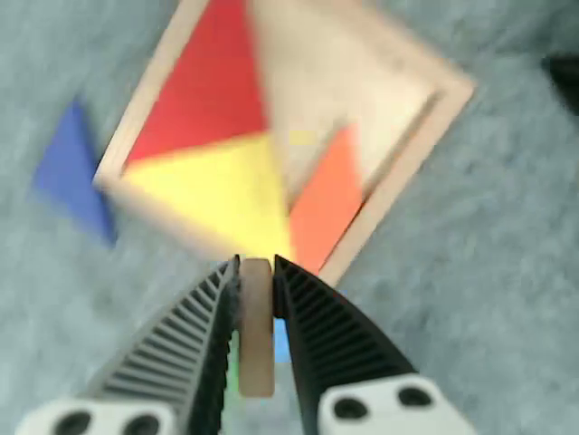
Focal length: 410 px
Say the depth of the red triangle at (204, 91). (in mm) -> 169
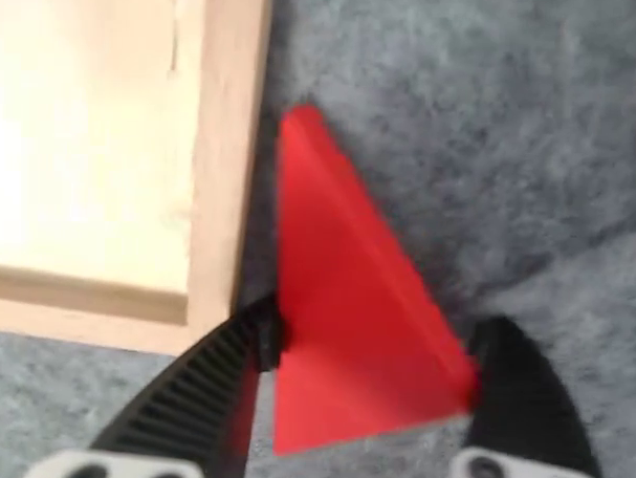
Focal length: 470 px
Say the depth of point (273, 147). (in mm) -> 100
